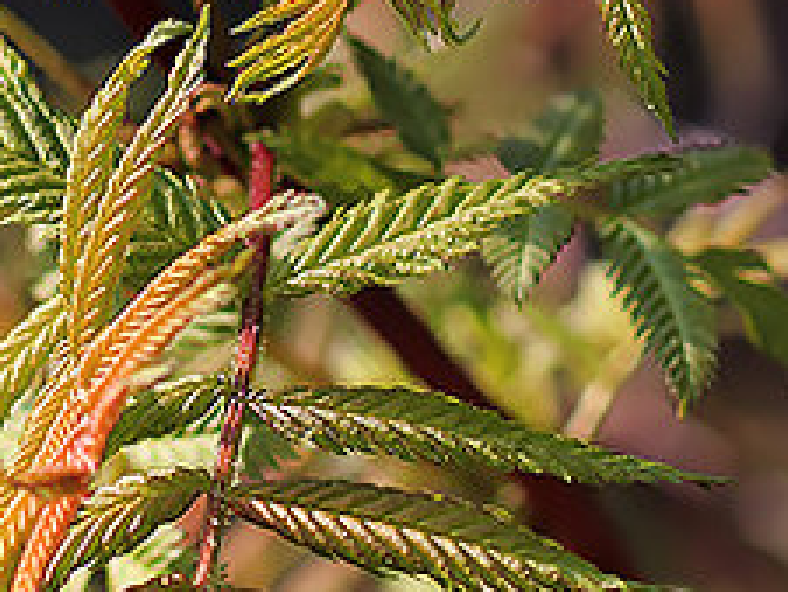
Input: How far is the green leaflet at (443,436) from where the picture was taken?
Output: 26.3 centimeters
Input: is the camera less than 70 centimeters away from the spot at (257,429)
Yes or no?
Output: yes
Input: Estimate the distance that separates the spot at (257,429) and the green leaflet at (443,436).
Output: 1.8 centimeters
